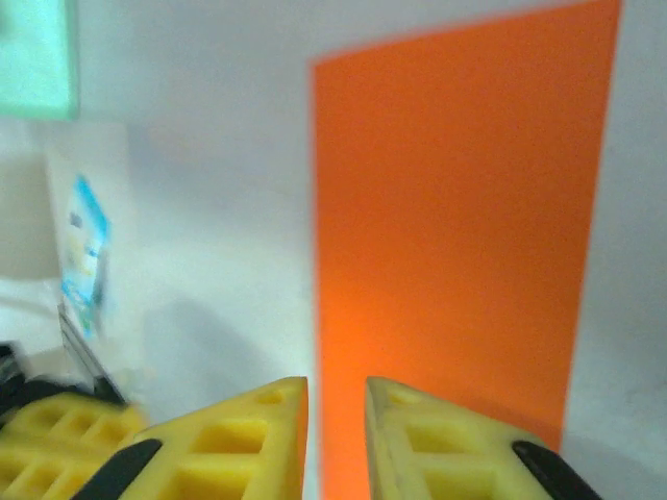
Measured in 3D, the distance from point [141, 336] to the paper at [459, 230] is 13.6 inches.
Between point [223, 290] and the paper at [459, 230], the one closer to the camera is the paper at [459, 230].
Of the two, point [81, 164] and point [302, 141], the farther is point [81, 164].
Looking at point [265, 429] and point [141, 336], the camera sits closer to point [265, 429].
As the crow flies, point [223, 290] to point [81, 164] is 11.8 inches.
